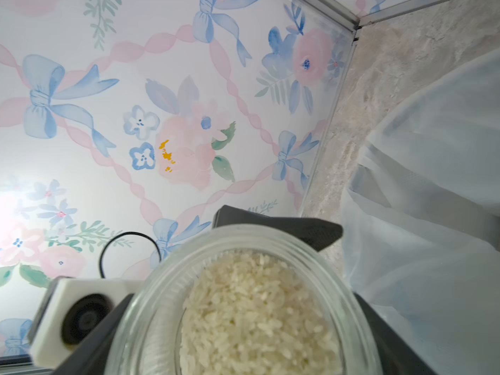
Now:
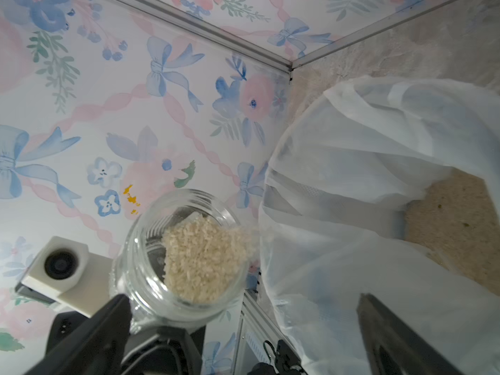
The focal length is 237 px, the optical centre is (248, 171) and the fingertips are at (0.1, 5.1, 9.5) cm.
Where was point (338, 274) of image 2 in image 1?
[434, 288]
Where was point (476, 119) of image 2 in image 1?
out of view
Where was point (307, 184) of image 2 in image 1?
[417, 172]
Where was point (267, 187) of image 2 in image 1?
[360, 168]
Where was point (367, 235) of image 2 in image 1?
[478, 246]
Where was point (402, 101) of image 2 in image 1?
out of view
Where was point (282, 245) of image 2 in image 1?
[372, 244]
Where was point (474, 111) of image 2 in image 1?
out of view
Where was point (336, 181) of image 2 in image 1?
[458, 173]
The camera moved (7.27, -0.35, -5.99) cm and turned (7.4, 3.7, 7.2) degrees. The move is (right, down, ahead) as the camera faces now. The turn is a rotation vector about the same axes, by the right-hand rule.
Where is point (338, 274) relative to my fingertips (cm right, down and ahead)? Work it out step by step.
In image 1: (434, 288)
Lens distortion: small
With the camera's turn undone = (434, 288) rotated by (-7.4, -3.7, -7.2) degrees = (437, 297)
Disparity in x = 437 - 338 = 99 px
Pixels from centre = 437 - 248 = 189 px
Depth = (focal length * move right - pixels from centre * move ahead) / disparity = (237 * 7.27 - 189 * (-5.99)) / 99 = (1722.99 - (-1132.11)) / 99 = 2855.1 / 99 = 28.8 cm
Right of the camera ~ 11.0 cm
Down from the camera ~ 11.7 cm
Offset = (right, down, depth) - fingertips = (11.0, 11.7, 28.8) - (0.1, 5.1, 9.5) = (10.9, 6.6, 19.3) cm
Between the fingers? no
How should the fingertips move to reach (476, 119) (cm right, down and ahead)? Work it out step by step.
In image 1: out of view, so can't triangulate
Depth by eye ~ 13.4 cm
Right of the camera ~ 13.0 cm
Down from the camera ~ -2.8 cm
Offset = (right, down, depth) - fingertips = (13.0, -2.8, 13.4) - (0.1, 5.1, 9.5) = (12.9, -7.9, 3.9) cm
Between the fingers? no
